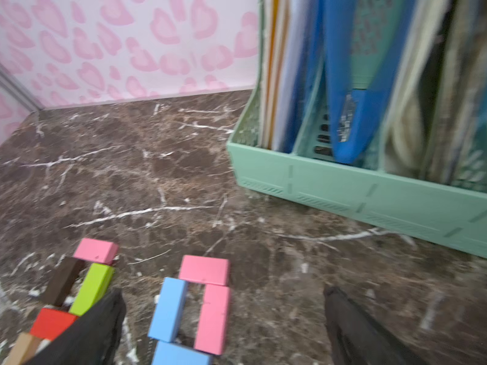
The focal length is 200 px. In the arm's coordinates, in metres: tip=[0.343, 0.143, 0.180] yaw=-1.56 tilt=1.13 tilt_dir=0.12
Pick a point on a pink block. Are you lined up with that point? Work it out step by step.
Pink block: pixel (210, 338)
Going straight down, the gripper lands at: (259, 328)
Offset right in the picture: about -0.051 m
Offset up in the picture: about -0.009 m
Picture right, in the arm's axes = (cos(yaw), sin(yaw)) = (cos(-1.56), sin(-1.56)) = (0.011, -1.000)
Picture up, in the arm's axes = (-sin(yaw), cos(yaw)) = (1.000, 0.011)
Move = offset right * picture right + offset up * picture up = -0.051 * (0.011, -1.000) + (-0.009) * (1.000, 0.011) = (-0.010, 0.051) m
Target = tip + move = (0.343, 0.143) + (-0.010, 0.051) = (0.333, 0.194) m
Length of the move = sqrt((-0.010)^2 + 0.051^2) = 0.052 m
Lined up (within 0.02 m)? 0.052 >= 0.02, so no
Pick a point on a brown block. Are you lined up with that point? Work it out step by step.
Brown block: pixel (54, 295)
Going straight down, the gripper lands at: (259, 328)
Offset right in the picture: about -0.281 m
Offset up in the picture: about 0.037 m
Picture right, in the arm's axes = (cos(yaw), sin(yaw)) = (cos(-1.56), sin(-1.56)) = (0.011, -1.000)
Picture up, in the arm's axes = (-sin(yaw), cos(yaw)) = (1.000, 0.011)
Move = offset right * picture right + offset up * picture up = -0.281 * (0.011, -1.000) + 0.037 * (1.000, 0.011) = (0.034, 0.281) m
Target = tip + move = (0.343, 0.143) + (0.034, 0.281) = (0.377, 0.424) m
Length of the move = sqrt(0.034^2 + 0.281^2) = 0.283 m
Lined up (within 0.02 m)? 0.283 >= 0.02, so no
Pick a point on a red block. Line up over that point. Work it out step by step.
Red block: pixel (54, 321)
Going straight down, the gripper lands at: (259, 328)
Offset right in the picture: about -0.265 m
Offset up in the picture: about 0.008 m
Picture right, in the arm's axes = (cos(yaw), sin(yaw)) = (cos(-1.56), sin(-1.56)) = (0.011, -1.000)
Picture up, in the arm's axes = (-sin(yaw), cos(yaw)) = (1.000, 0.011)
Move = offset right * picture right + offset up * picture up = -0.265 * (0.011, -1.000) + 0.008 * (1.000, 0.011) = (0.005, 0.265) m
Target = tip + move = (0.343, 0.143) + (0.005, 0.265) = (0.348, 0.408) m
Length of the move = sqrt(0.005^2 + 0.265^2) = 0.265 m
Lined up before moving (within 0.02 m)? 0.265 >= 0.02, so no
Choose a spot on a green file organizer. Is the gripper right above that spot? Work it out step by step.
Green file organizer: pixel (464, 217)
Going straight down, the gripper lands at: (259, 328)
Offset right in the picture: about 0.196 m
Offset up in the picture: about 0.072 m
Picture right, in the arm's axes = (cos(yaw), sin(yaw)) = (cos(-1.56), sin(-1.56)) = (0.011, -1.000)
Picture up, in the arm's axes = (-sin(yaw), cos(yaw)) = (1.000, 0.011)
Move = offset right * picture right + offset up * picture up = 0.196 * (0.011, -1.000) + 0.072 * (1.000, 0.011) = (0.074, -0.195) m
Target = tip + move = (0.343, 0.143) + (0.074, -0.195) = (0.417, -0.052) m
Length of the move = sqrt(0.074^2 + (-0.195)^2) = 0.209 m
Lined up (within 0.02 m)? 0.209 >= 0.02, so no
